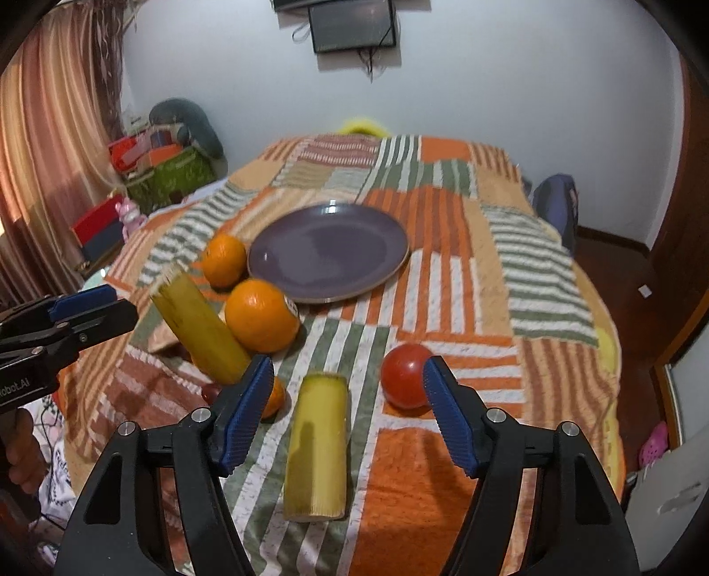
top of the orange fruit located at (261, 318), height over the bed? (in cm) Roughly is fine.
It reaches 6 centimetres.
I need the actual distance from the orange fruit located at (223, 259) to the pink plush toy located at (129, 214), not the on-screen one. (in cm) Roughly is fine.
Roughly 89 centimetres.
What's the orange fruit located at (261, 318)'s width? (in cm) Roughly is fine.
Best guess: 7 centimetres.
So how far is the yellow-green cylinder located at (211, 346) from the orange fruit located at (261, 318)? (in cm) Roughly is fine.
Estimated: 5 centimetres.
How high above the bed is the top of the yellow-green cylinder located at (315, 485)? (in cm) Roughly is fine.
Its top is 4 centimetres up.
